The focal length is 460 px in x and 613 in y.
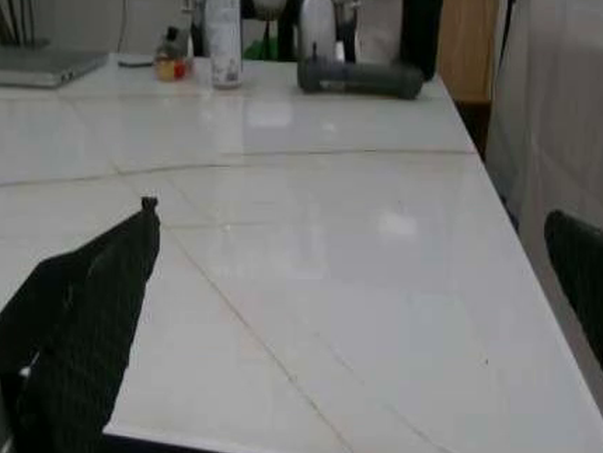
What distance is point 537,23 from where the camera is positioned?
5.483 feet

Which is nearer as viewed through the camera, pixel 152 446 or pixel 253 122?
pixel 152 446

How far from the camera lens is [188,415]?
10.64 inches

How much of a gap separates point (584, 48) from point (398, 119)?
1.056 meters

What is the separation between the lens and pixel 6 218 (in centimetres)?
44.5

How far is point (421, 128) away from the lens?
649mm

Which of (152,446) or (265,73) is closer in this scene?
(152,446)

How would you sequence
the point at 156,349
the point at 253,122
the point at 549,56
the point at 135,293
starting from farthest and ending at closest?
1. the point at 549,56
2. the point at 253,122
3. the point at 156,349
4. the point at 135,293

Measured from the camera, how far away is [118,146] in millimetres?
584

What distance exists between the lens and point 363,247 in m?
0.409

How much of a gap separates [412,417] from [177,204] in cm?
29.4

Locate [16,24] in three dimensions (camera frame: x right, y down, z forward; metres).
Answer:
(-1.587, -0.843, 2.498)

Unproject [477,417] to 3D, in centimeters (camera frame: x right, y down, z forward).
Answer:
(10.5, 8.5, 27.1)

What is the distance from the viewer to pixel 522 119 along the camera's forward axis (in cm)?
178.0

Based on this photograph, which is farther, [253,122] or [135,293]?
[253,122]

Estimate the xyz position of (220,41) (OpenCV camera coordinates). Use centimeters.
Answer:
(-13.4, -23.2, 75.2)

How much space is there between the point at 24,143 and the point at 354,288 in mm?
473

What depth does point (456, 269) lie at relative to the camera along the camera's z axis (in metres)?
0.385

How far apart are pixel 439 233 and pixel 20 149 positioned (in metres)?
0.516

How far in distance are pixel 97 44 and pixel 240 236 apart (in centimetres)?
264.3

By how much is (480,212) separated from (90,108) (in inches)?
22.50

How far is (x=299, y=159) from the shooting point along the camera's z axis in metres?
0.559

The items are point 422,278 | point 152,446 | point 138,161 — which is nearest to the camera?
point 152,446
